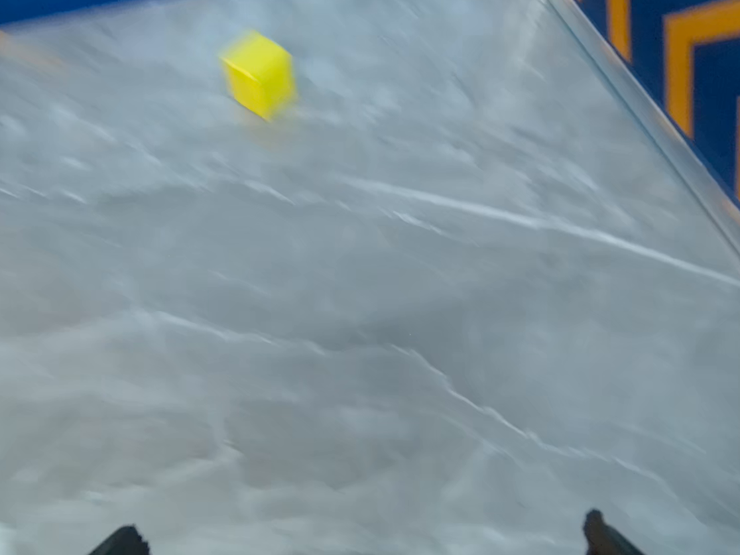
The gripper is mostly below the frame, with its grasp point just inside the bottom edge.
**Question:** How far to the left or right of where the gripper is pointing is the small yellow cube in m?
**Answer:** 0.068 meters left.

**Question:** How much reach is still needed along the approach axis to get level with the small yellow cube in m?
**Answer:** 0.238 meters.

